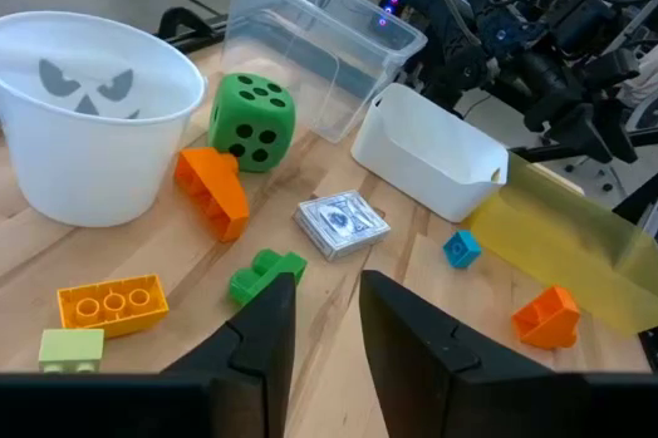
Towing the yellow studded block seen at <112, 304> and the small card pack seen at <340, 222> away from the lens together, is the yellow studded block seen at <112, 304> the trailing one?

yes

Rejecting the object shown higher in the frame, which of the yellow studded block seen at <112, 304> or the green die seen at <254, 121> would be chosen?

the yellow studded block

If a scanner moves across this frame left to right, which of the orange block seen at <212, 188> or the yellow studded block seen at <112, 304> gets scanned earlier?

the yellow studded block

If this photo were printed mirror-reversed across a two-page spread, which page would the orange block seen at <212, 188> be on, left or right?

right

In the camera's view, should the gripper head right or left to get from the small card pack seen at <340, 222> to the pale green block seen at <70, 352>?

left

If the picture were mirrored vertically, on which side of the pale green block seen at <70, 352> would the small card pack seen at <340, 222> show up, left or right?

right

